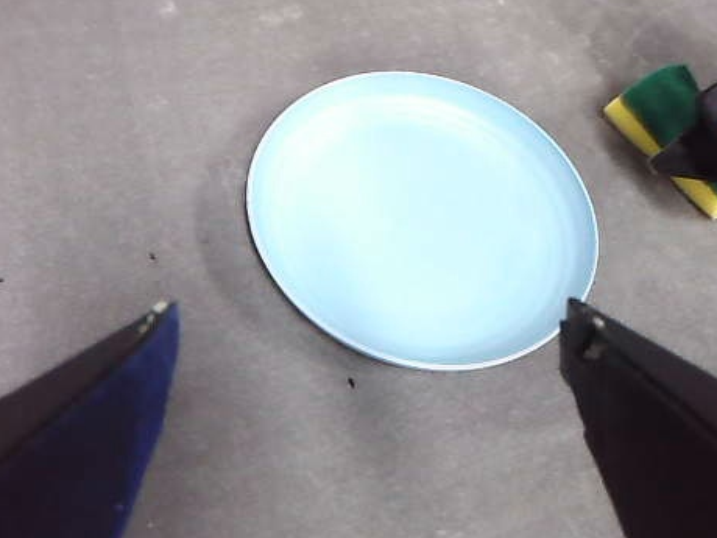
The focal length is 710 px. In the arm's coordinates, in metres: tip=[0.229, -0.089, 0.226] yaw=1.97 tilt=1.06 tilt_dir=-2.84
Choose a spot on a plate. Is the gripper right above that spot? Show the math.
Plate: at (421, 215)
Going straight down, the gripper lands: below the image
Offset right in the image ≈ 0.066 m
Offset up in the image ≈ 0.186 m
Image right, in the arm's axes = (cos(yaw), sin(yaw)) = (cos(1.97), sin(1.97)) = (-0.389, 0.921)
Image up, in the arm's axes = (-sin(yaw), cos(yaw)) = (-0.921, -0.389)
Move = offset right · image right + offset up · image up = 0.066 · (-0.389, 0.921) + 0.186 · (-0.921, -0.389) = (-0.197, -0.012) m
New position = tip + move = (0.229, -0.089) + (-0.197, -0.012) = (0.032, -0.101) m
Length of the move = √((-0.197)² + (-0.012)²) = 0.197 m
Lined up (within 0.02 m)? 0.197 ≥ 0.02, so no
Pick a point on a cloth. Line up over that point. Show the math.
Cloth: at (669, 105)
Going straight down, the gripper lands: below the image
Offset right in the image ≈ 0.225 m
Offset up in the image ≈ 0.265 m
Image right, in the arm's axes = (cos(yaw), sin(yaw)) = (cos(1.97), sin(1.97)) = (-0.389, 0.921)
Image up, in the arm's axes = (-sin(yaw), cos(yaw)) = (-0.921, -0.389)
Move = offset right · image right + offset up · image up = 0.225 · (-0.389, 0.921) + 0.265 · (-0.921, -0.389) = (-0.332, 0.104) m
New position = tip + move = (0.229, -0.089) + (-0.332, 0.104) = (-0.103, 0.015) m
Length of the move = √((-0.332)² + 0.104²) = 0.348 m
Lined up already (within 0.02 m)? 0.348 ≥ 0.02, so no
